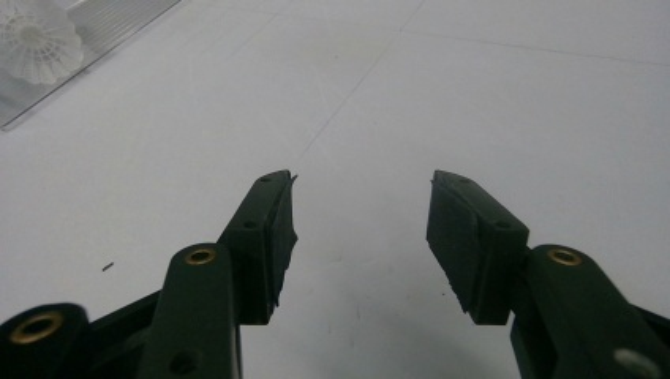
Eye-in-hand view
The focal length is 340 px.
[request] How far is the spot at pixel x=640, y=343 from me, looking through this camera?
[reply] Around 5 centimeters.
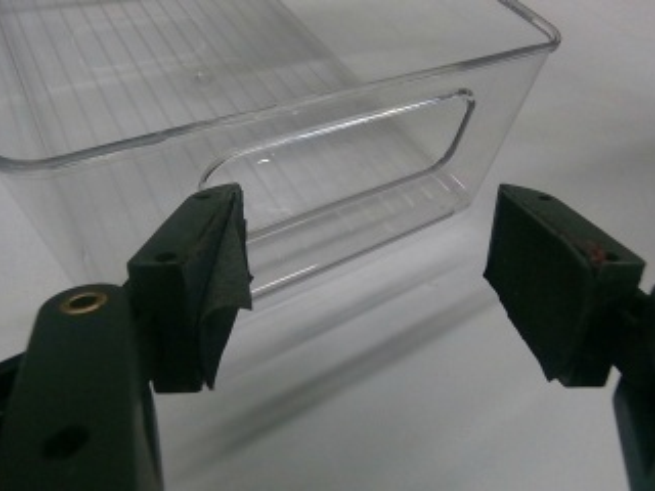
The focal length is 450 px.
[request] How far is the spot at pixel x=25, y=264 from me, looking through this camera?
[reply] Around 16 centimeters.
